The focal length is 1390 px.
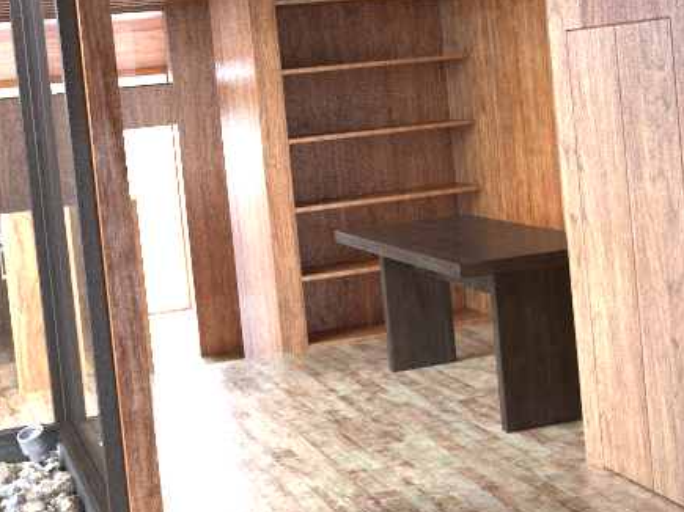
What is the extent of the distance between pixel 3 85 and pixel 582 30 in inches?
230

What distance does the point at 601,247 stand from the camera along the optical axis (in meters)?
4.78

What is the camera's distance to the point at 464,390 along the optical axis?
6396 millimetres

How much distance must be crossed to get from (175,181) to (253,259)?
4.28 meters

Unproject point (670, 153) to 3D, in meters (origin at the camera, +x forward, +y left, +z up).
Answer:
(4.25, -1.01, 0.32)

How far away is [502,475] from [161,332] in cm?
661

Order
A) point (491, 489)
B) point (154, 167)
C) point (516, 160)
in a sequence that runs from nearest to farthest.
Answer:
point (491, 489) → point (516, 160) → point (154, 167)

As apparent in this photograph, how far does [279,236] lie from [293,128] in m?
0.73

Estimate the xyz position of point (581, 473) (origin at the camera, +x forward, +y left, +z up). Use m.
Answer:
(4.97, -0.84, -0.77)

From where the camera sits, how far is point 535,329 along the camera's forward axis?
5.58 m

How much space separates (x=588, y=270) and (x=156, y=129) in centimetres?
768

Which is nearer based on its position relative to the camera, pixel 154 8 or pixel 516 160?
pixel 516 160

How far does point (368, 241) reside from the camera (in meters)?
6.42

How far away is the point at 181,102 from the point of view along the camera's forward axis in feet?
32.5

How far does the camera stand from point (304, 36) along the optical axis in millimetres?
7945

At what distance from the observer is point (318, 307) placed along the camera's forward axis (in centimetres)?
812

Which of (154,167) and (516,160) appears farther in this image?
(154,167)

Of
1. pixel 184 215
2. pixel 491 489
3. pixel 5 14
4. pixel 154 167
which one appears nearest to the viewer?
pixel 491 489

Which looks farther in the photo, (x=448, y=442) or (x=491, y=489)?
(x=448, y=442)

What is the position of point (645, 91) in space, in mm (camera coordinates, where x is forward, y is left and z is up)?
(4339, -956, 517)

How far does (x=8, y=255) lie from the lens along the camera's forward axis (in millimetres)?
7227

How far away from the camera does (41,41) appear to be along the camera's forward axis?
18.9 feet

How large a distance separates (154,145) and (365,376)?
569 cm
